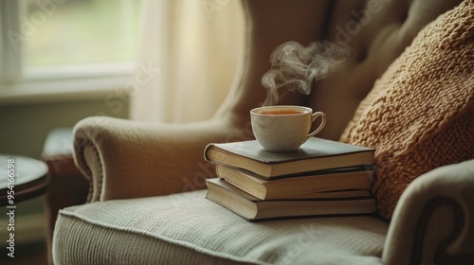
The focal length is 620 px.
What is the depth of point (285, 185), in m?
1.122
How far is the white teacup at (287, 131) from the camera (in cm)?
114.5
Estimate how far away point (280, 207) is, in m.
1.118
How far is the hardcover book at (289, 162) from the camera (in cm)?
112.6
